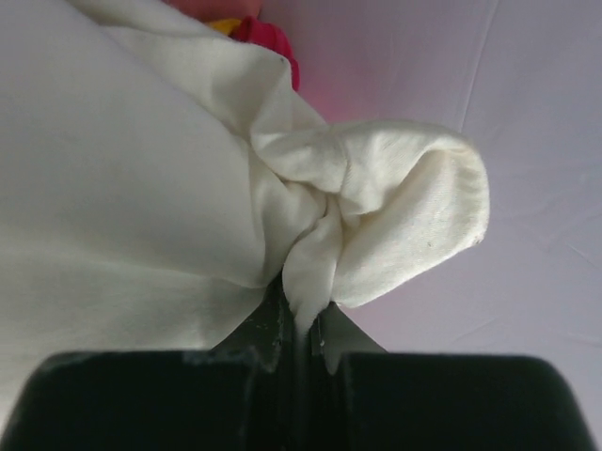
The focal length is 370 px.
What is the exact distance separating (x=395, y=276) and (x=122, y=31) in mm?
114

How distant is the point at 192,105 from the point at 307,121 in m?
0.044

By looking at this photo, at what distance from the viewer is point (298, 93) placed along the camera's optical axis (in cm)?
20.3

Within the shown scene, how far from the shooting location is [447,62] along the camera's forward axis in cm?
15.5

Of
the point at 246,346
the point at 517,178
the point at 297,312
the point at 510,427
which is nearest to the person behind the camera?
the point at 510,427

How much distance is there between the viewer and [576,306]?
0.537 feet

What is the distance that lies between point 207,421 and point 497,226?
0.167 meters

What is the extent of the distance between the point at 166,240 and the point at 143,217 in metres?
0.010

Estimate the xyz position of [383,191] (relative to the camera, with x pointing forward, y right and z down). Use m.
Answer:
(0.117, 0.025, -0.012)

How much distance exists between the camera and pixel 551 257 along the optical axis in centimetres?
16.2

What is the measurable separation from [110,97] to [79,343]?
7.8 cm

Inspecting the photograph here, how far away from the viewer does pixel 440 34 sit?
152 mm

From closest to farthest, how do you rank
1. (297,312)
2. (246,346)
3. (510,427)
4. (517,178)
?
(510,427), (246,346), (297,312), (517,178)

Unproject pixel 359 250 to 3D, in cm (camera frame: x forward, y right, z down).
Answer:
(11.6, 1.7, 0.7)

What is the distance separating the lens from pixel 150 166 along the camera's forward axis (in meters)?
0.113

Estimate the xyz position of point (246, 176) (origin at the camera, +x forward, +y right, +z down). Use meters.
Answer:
(0.126, -0.020, -0.018)

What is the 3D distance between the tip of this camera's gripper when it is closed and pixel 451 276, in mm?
92

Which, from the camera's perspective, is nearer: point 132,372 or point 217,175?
point 132,372

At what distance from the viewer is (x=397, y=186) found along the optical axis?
118mm

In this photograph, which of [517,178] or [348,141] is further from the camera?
[517,178]

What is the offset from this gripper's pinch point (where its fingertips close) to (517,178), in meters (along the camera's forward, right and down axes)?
(0.007, 0.093, -0.041)

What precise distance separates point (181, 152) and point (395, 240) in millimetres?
73

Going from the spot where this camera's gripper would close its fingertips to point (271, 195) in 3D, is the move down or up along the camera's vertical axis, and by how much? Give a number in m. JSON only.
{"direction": "up", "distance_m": 0.031}

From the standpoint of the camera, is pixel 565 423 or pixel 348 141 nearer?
pixel 565 423

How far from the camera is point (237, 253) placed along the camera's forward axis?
12.3cm

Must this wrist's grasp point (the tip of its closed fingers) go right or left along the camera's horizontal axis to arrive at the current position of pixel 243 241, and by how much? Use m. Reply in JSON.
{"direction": "left", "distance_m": 0.019}

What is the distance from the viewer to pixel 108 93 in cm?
10.9
